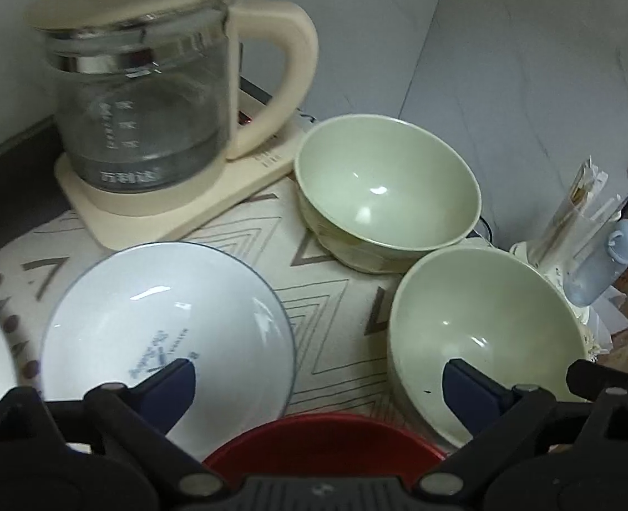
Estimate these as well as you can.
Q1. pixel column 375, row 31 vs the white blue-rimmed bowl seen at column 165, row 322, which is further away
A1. Pixel column 375, row 31 sits farther back.

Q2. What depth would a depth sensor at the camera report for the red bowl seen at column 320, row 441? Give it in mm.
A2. I'd estimate 193 millimeters.

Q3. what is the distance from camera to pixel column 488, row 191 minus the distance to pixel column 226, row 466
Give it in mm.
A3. Pixel column 488, row 191 sits 777 millimeters further back.

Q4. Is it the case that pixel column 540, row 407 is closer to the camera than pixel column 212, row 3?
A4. Yes

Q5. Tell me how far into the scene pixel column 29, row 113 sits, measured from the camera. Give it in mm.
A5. I'd say 323 millimeters.

